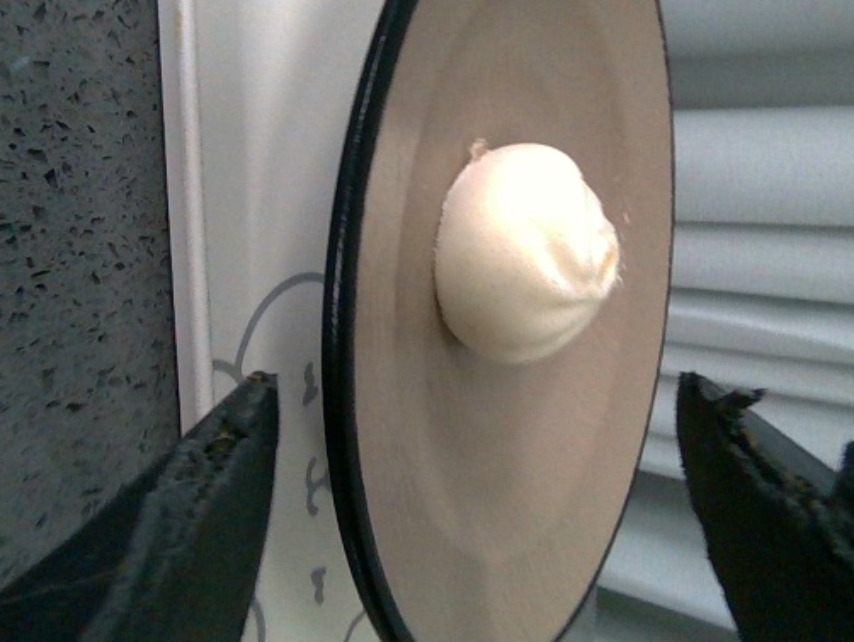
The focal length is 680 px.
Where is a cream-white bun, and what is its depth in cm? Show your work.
Pixel: (526, 249)
Edge pixels: (520, 364), (533, 143)
Size in the image = √((533 - 520)² + (364 - 143)²) = 221 px
Real size ≈ 5.7 cm
Distance = focal length · real size / size in the image = 680 · 5.7 / 221 = 17.5 cm
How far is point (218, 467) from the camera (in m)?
0.076
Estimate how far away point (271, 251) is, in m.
0.157
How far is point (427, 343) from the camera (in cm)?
17.0
